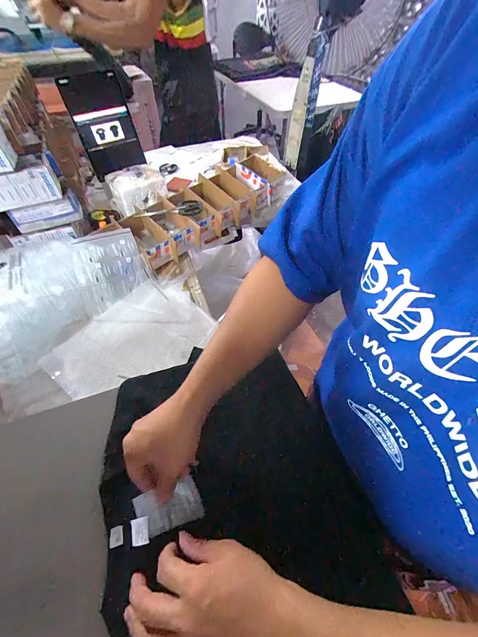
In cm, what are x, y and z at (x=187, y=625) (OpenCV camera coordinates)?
(-4.5, 27.0, 24.7)

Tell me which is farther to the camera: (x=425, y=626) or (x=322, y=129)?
(x=322, y=129)

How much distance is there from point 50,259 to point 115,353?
0.275m

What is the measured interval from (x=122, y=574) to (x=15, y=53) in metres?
2.485

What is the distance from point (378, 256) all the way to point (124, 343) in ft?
1.948

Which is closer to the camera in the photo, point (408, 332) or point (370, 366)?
point (408, 332)

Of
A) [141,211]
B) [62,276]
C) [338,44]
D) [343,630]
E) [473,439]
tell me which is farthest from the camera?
[338,44]

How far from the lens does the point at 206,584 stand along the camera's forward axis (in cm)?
25.9

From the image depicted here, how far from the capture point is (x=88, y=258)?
0.694 metres

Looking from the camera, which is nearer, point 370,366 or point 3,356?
point 370,366

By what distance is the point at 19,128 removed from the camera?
2.284 ft

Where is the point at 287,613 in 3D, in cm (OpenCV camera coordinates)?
(4.1, 25.0, 23.9)

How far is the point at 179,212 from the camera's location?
0.822 meters

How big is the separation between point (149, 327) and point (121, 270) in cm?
17.3

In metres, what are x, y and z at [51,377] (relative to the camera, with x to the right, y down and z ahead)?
(-0.410, 0.129, 0.617)

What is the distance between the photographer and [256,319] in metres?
0.338

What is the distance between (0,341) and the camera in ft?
1.948

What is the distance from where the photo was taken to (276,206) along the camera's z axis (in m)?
1.016

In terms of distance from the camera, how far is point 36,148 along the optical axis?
723 millimetres

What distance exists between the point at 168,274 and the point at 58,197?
1.076 feet

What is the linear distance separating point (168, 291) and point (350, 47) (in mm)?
1139

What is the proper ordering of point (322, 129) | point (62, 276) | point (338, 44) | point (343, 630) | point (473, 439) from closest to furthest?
point (473, 439) → point (343, 630) → point (62, 276) → point (338, 44) → point (322, 129)

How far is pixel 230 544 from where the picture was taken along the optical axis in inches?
11.88
